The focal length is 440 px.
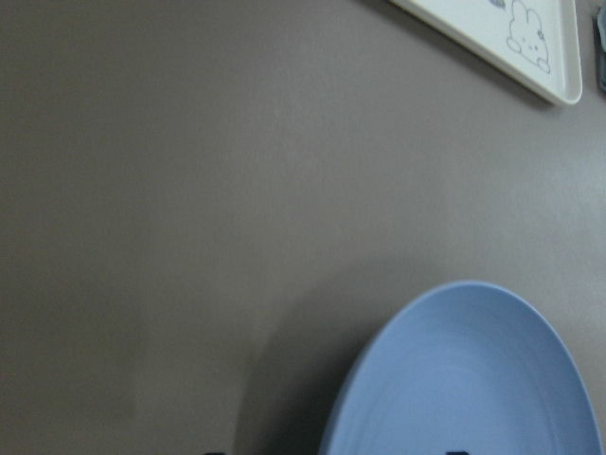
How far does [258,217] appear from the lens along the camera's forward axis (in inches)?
8.98

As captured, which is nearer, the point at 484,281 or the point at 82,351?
the point at 82,351

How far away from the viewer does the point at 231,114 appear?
9.20 inches

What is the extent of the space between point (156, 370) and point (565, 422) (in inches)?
10.16

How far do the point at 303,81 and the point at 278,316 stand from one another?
0.139 metres

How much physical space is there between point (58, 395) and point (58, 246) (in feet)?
0.192

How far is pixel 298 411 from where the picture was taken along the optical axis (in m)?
0.215

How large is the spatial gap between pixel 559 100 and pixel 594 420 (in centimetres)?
25.8

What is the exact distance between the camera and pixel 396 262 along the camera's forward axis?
266mm

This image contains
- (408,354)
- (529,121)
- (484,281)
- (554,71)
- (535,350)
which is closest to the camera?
(408,354)

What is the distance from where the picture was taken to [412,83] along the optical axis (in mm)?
309

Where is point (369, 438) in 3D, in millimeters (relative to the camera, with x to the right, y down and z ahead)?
(33, 105, 221)

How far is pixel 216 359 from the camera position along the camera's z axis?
0.202 m

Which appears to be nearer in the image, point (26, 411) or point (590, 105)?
point (26, 411)

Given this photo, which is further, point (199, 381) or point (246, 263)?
point (246, 263)

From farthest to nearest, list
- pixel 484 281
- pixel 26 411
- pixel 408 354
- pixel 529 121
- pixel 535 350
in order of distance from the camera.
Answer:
1. pixel 529 121
2. pixel 484 281
3. pixel 535 350
4. pixel 408 354
5. pixel 26 411

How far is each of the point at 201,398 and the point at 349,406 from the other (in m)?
0.067

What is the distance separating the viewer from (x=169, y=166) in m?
0.211

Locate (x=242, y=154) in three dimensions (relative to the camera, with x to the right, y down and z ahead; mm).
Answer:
(-32, -40, 232)

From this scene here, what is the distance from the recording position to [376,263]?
0.259 m

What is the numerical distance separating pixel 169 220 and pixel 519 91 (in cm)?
31.9

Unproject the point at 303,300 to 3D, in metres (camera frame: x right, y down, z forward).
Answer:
(0.000, 0.037, 0.230)

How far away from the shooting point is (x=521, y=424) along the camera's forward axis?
27.8cm
